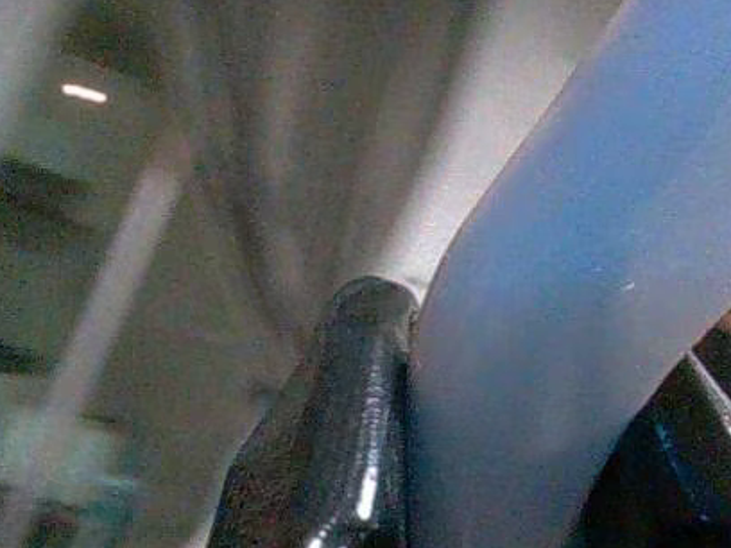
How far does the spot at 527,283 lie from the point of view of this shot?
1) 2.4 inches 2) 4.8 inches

1

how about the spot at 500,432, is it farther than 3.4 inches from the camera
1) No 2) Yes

1

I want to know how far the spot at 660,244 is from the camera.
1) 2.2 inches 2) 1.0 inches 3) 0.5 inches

1

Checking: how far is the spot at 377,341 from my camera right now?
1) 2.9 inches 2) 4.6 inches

1

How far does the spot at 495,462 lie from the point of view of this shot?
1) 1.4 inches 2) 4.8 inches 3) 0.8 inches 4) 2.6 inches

4

